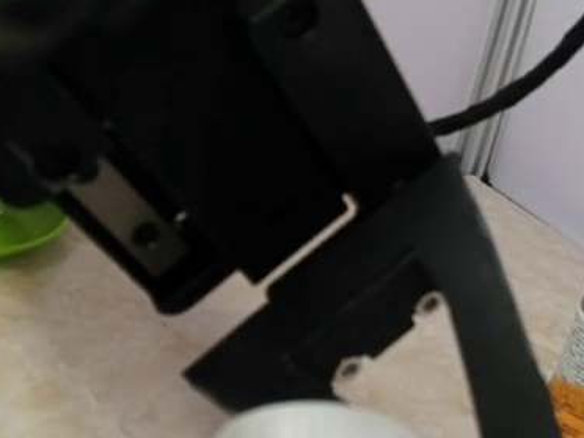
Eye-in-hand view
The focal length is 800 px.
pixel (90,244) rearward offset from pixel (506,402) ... 17.8 inches
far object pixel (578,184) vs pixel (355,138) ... Pixel (578,184)
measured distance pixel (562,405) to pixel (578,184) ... 16.9 inches
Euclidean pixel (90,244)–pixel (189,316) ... 4.3 inches
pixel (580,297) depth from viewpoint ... 25.9 inches
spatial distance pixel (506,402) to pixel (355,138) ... 2.2 inches
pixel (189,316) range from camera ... 20.2 inches
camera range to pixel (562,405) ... 17.6 inches
